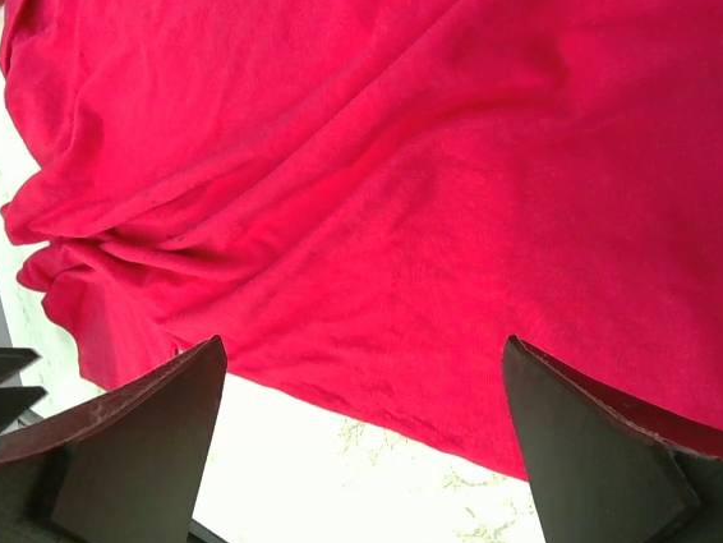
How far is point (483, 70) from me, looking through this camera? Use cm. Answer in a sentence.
The depth is 18.7 cm.
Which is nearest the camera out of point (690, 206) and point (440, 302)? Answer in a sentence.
The nearer one is point (690, 206).
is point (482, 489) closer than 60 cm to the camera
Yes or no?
yes
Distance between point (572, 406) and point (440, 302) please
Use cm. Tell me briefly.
approx 13.2 cm
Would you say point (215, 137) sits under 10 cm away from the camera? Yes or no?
no
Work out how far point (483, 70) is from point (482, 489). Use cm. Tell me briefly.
Somewhere around 19.0 cm.
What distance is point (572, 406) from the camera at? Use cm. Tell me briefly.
Roughly 10.0 cm from the viewpoint.
